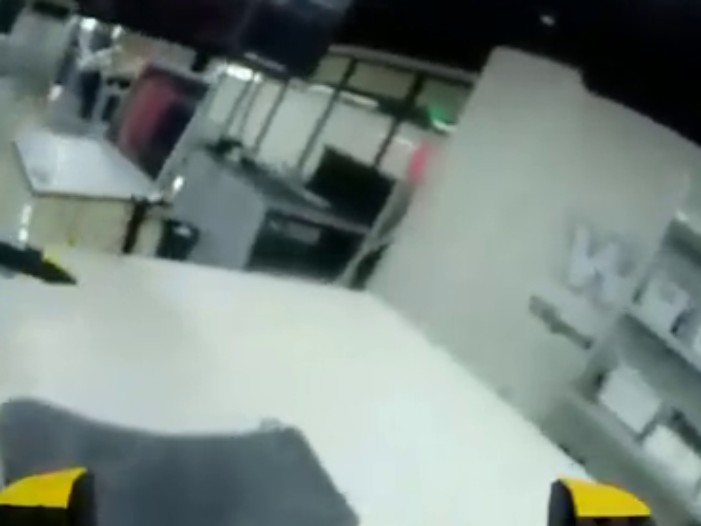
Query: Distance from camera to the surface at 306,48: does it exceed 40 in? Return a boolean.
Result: false
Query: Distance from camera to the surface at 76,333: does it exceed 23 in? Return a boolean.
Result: false
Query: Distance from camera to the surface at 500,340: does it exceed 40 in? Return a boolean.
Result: true
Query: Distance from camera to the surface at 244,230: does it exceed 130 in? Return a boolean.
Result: false
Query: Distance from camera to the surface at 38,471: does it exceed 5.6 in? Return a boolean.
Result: true
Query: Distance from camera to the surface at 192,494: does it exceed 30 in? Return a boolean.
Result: false
